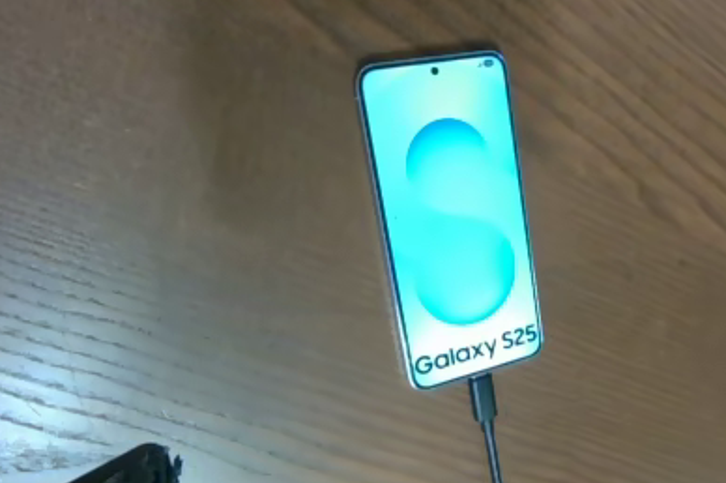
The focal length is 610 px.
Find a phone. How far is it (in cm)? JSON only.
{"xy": [436, 115], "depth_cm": 26.4}
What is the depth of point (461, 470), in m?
0.30
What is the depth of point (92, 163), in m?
0.22
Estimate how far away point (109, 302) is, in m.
0.23
